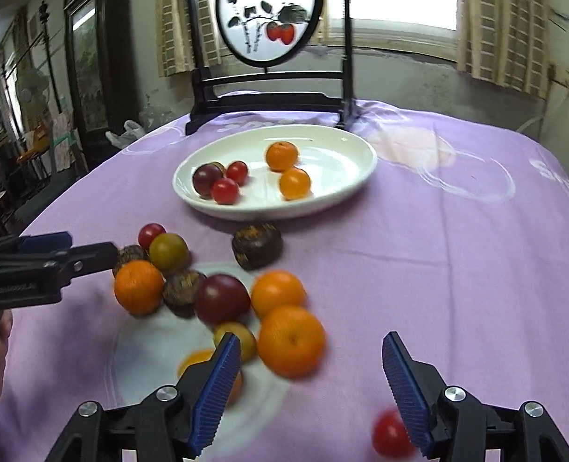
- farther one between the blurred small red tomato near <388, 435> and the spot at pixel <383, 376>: spot at pixel <383, 376>
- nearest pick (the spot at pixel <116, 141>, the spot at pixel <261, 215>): spot at pixel <261, 215>
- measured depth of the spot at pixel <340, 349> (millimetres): 181
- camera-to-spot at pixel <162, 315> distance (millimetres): 220
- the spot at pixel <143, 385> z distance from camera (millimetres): 169
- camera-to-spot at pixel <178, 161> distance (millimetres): 464
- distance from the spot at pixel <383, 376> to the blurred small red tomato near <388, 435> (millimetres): 50
